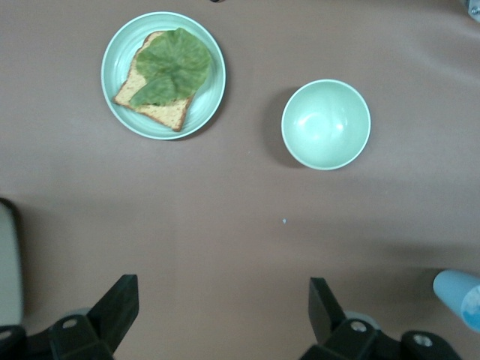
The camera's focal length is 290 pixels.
The forward distance from the fingertips along the tool axis to the pale green bowl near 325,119 is 327 millimeters.
To line the gripper up with the green plate near 122,48, it should move 182 millimeters to the left and 251 millimeters up.
Looking down the gripper's axis, the fingertips are behind the green plate near 122,48 by 321 millimeters.
